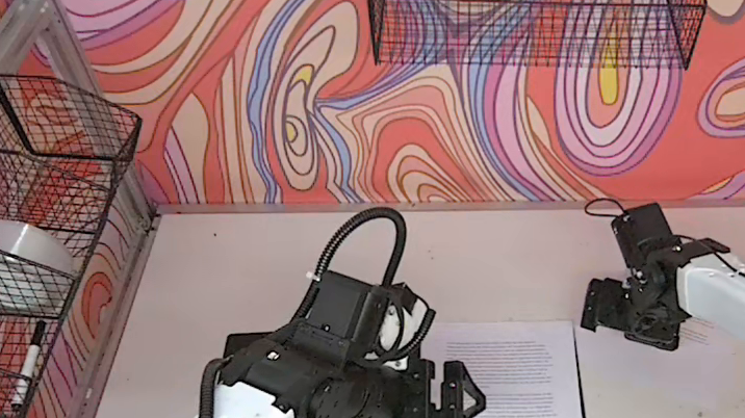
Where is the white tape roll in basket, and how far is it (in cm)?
(26, 241), 73.9 cm
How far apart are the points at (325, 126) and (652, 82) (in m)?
0.495
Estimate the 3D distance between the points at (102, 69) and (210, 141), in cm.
17.8
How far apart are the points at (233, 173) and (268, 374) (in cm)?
73.2
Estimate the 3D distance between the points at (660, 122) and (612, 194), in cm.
15.6
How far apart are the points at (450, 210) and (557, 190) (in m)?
0.180
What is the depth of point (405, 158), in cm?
120.7
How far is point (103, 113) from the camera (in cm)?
86.7
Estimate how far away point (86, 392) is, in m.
1.066
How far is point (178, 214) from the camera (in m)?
1.253
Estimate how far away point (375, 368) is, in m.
0.705
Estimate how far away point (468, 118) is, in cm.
116.0
